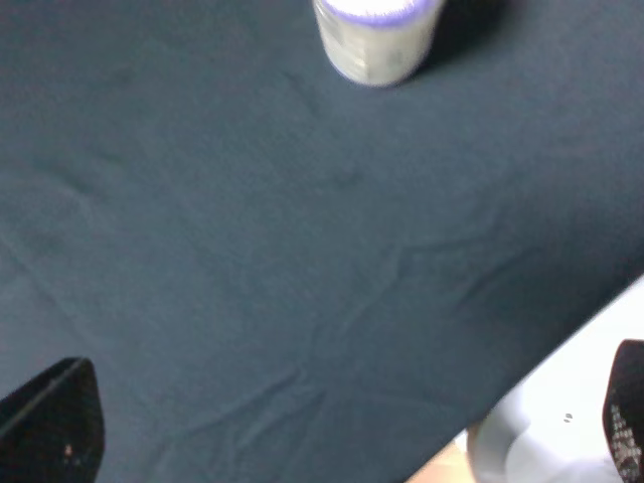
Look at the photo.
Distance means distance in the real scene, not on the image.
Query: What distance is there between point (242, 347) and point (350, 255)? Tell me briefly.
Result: About 0.085 m, straight-line.
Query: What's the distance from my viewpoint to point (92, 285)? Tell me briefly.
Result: Roughly 0.376 m from the viewpoint.
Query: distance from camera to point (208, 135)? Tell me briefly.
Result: Roughly 0.373 m.
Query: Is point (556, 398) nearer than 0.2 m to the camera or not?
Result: No.
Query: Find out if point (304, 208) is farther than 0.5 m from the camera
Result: No.
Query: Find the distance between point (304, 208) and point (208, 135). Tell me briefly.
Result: Straight line: 0.074 m.
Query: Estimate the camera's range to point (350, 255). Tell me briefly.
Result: Around 0.363 m.
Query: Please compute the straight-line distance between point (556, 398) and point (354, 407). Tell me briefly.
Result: ~0.115 m
